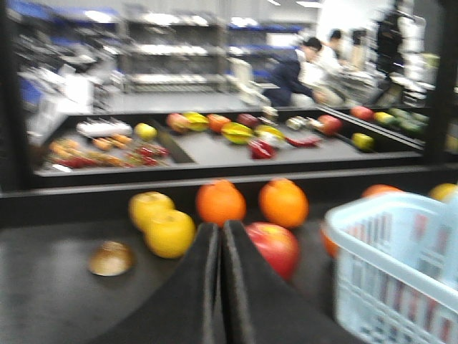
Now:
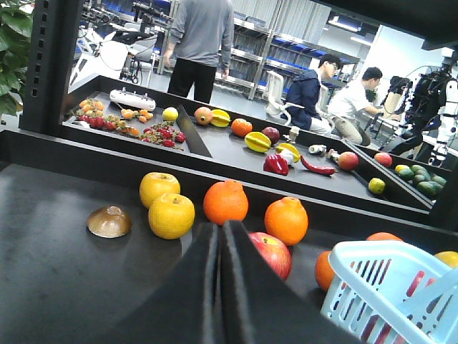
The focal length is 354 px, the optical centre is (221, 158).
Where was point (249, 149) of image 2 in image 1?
[232, 144]
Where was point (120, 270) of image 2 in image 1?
[134, 303]
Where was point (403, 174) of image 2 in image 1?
[387, 123]
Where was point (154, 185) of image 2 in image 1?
[145, 209]
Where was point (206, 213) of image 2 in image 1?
[204, 221]
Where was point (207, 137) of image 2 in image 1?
[189, 144]
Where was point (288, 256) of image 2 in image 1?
[292, 239]
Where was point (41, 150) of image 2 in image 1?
[26, 207]
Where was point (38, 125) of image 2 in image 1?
[13, 183]
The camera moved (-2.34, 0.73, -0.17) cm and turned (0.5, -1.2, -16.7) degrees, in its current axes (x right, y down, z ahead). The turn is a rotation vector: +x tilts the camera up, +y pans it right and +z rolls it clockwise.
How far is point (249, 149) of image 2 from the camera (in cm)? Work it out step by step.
In image 1: (232, 144)
Lens distortion: small
Without the rotation = (232, 144) rotated by (-0.5, 1.2, 16.7) degrees = (242, 152)
Parallax in x = 242 - 249 = -7 px, too small to triangulate
Depth by eye ~ 134.1 cm
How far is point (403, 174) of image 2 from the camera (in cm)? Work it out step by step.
In image 1: (387, 123)
Lens distortion: small
Without the rotation = (387, 123) rotated by (-0.5, 1.2, 16.7) degrees = (399, 176)
Parallax in x = 399 - 403 = -4 px, too small to triangulate
Depth by eye ~ 157.4 cm
